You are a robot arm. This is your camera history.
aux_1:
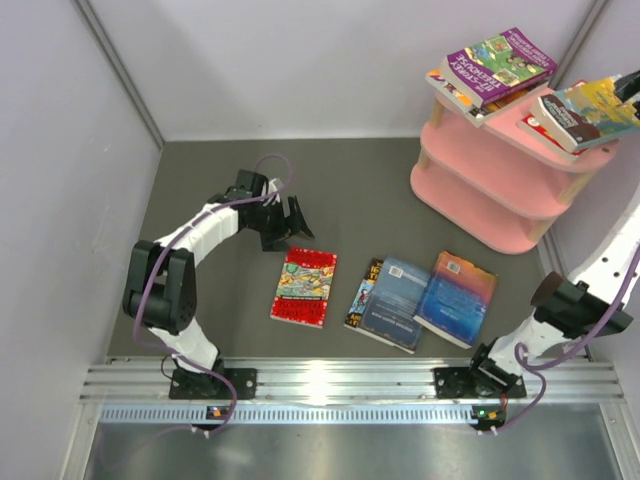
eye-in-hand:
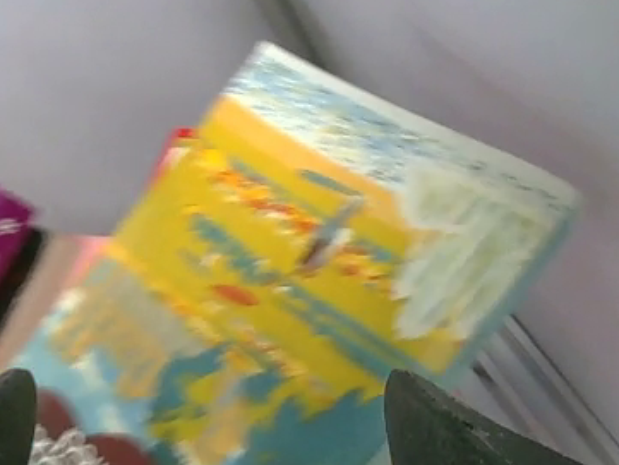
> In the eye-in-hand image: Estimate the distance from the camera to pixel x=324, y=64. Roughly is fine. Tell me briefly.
The depth of pixel x=324, y=64 is 619 mm.
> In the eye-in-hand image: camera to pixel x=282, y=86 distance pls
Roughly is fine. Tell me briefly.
Pixel x=282, y=86 appears at a camera distance of 256 mm.
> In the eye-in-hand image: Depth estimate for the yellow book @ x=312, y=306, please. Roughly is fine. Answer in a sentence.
From the lens, the yellow book @ x=312, y=306 is about 214 mm away.
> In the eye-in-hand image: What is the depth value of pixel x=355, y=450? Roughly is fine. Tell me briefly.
The range from the camera to pixel x=355, y=450 is 191 mm.
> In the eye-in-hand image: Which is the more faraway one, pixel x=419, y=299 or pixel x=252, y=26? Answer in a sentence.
Of pixel x=419, y=299 and pixel x=252, y=26, the camera is farther from pixel x=252, y=26.
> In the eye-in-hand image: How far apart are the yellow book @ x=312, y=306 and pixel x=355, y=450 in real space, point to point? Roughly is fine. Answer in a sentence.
Taking depth into account, the yellow book @ x=312, y=306 and pixel x=355, y=450 are 47 mm apart.
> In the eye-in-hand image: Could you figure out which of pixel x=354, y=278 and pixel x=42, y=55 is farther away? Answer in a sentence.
Of the pair pixel x=354, y=278 and pixel x=42, y=55, the one farther out is pixel x=42, y=55.
